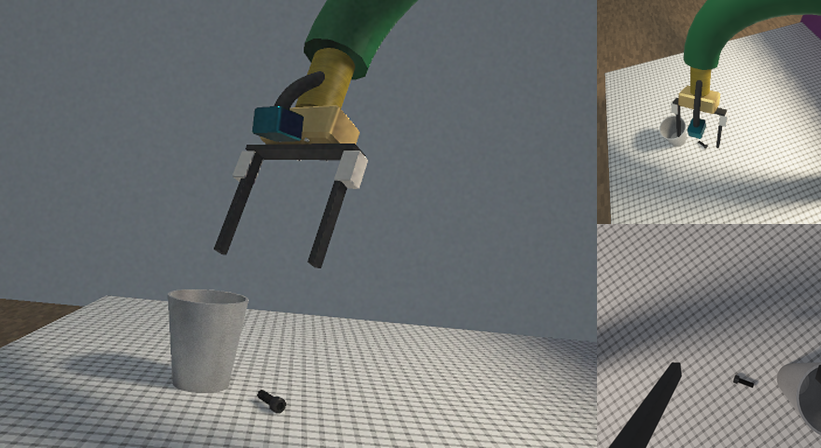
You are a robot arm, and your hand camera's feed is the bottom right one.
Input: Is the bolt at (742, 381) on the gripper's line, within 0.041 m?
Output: No
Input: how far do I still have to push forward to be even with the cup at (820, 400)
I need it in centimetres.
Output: I'd say 7.8 cm.
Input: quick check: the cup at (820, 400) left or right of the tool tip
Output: I'd say right.
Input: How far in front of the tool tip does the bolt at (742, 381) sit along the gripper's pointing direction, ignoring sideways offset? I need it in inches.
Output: Around 4.4 in forward.
